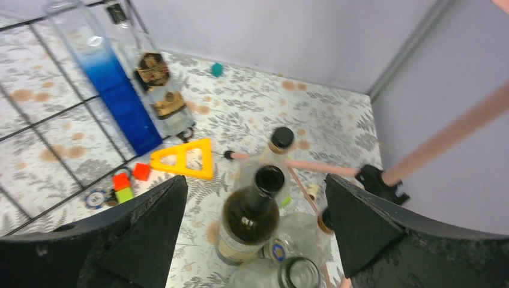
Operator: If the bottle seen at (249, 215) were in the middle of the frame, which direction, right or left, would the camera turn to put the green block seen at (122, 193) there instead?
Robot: left
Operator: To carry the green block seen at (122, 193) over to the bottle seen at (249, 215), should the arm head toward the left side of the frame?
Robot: no
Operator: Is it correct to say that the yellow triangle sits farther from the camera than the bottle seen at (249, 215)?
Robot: yes
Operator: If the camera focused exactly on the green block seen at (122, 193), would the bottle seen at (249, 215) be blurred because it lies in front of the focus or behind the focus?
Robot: in front of the focus
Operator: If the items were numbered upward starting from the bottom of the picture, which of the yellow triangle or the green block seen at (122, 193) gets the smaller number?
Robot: the green block
